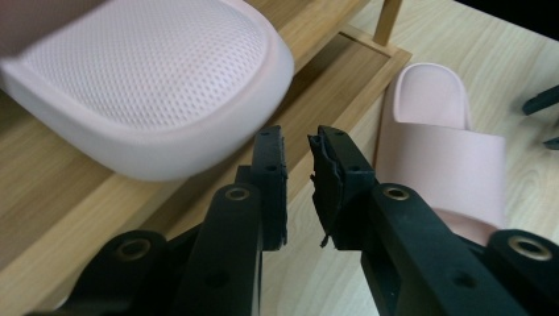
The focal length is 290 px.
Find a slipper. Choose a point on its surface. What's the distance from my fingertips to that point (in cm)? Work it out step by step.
Where the fingertips would meet: pixel (303, 177), depth ≈ 11.4 cm
Slipper: pixel (439, 158), depth ≈ 24.6 cm
Ahead = object depth − fingertip depth = 24.6 − 11.4 = 13.2 cm
Right of the fingertips ≈ 12.9 cm
Down from the fingertips ≈ -0.7 cm
Total distance = √(ahead² + right² + down²) = √(13.2² + 12.9² + (-0.7)²) = 18.5 cm
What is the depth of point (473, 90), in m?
0.361
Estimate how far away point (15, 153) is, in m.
0.140
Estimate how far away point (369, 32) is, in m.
0.418
